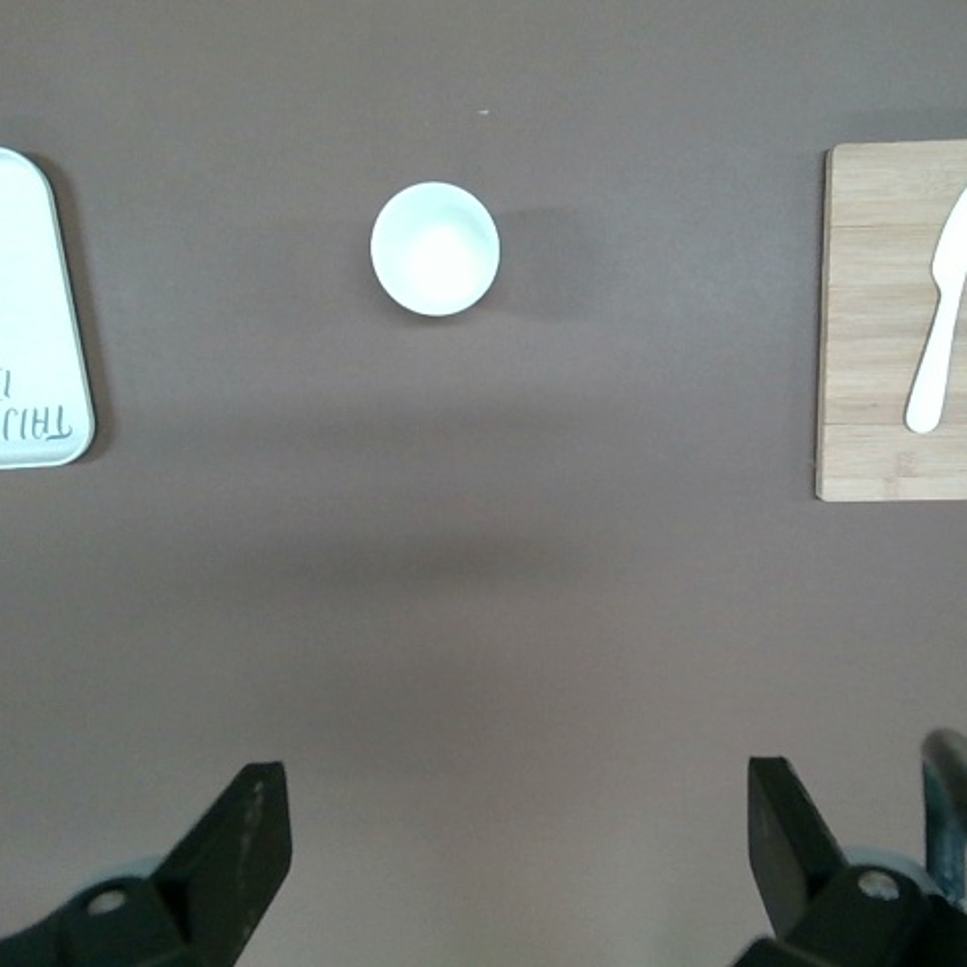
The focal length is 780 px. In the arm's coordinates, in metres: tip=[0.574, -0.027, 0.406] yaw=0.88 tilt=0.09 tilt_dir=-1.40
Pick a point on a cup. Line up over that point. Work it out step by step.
Cup: pixel (436, 246)
Where the gripper would land: (581, 466)
Error right in the image ~ -0.095 m
Error up in the image ~ 0.151 m
Image right, in the arm's axes = (cos(yaw), sin(yaw)) = (cos(0.88), sin(0.88)) = (0.637, 0.771)
Image up, in the arm's axes = (-sin(yaw), cos(yaw)) = (-0.771, 0.637)
Move = error right * image right + error up * image up = -0.095 * (0.637, 0.771) + 0.151 * (-0.771, 0.637) = (-0.177, 0.023) m
Goal = tip + move = (0.574, -0.027) + (-0.177, 0.023) = (0.397, -0.004) m
Length of the move = sqrt((-0.177)**2 + 0.023**2) = 0.178 m
Lined up before the move (within 0.02 m)? 0.178 >= 0.02, so no
